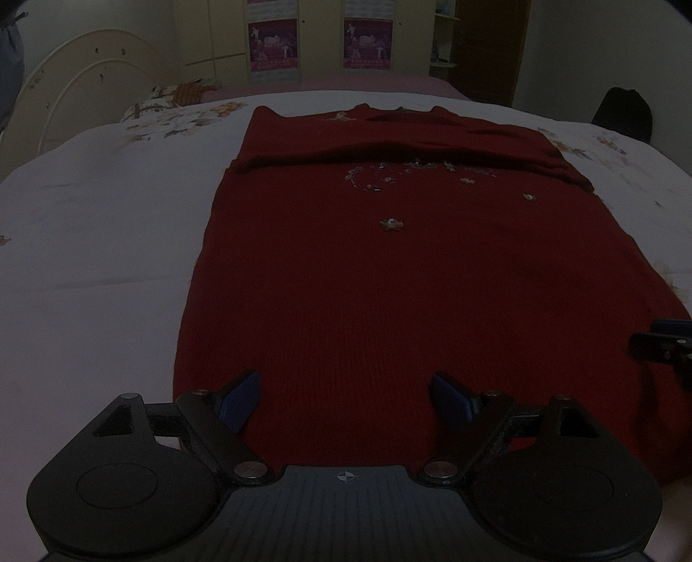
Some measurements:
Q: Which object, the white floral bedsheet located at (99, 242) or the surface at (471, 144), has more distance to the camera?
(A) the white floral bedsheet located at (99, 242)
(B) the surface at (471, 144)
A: B
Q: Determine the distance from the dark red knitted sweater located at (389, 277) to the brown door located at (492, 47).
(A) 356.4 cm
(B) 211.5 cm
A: A
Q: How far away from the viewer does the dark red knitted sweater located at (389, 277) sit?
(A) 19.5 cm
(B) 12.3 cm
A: A
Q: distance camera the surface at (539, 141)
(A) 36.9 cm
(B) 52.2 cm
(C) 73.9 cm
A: A
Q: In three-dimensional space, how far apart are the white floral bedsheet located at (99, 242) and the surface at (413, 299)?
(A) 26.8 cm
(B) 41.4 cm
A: A
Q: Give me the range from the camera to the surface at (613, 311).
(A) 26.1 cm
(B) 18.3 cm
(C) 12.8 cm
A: B
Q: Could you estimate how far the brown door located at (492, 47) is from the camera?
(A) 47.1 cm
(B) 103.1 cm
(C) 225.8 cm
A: C
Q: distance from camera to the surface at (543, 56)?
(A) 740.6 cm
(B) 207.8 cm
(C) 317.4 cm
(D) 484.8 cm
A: B
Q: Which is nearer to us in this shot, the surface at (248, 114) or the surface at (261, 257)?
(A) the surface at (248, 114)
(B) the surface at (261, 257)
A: B
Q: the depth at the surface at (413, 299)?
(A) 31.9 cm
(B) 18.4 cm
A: B
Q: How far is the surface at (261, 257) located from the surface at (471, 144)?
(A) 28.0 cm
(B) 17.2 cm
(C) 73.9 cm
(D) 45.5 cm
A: A
